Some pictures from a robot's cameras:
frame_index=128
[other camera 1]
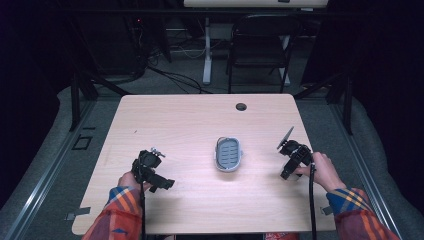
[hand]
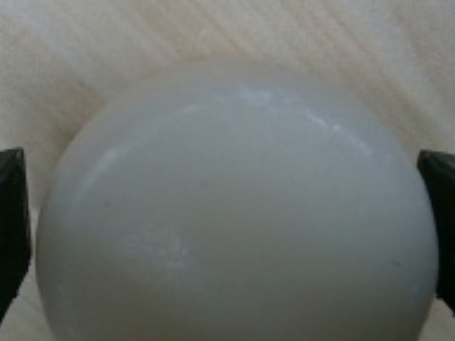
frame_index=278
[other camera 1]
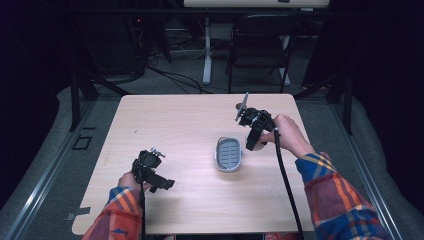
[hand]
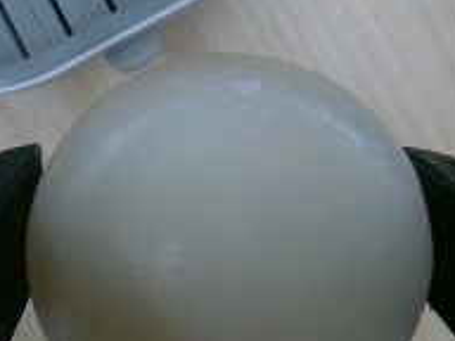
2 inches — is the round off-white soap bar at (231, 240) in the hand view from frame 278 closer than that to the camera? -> Nope
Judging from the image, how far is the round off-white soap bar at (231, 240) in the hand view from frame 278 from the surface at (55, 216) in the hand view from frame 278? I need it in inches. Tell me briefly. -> Around 1.1 inches, point to point.
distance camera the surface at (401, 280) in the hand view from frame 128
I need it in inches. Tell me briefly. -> Estimated at 3.2 inches.
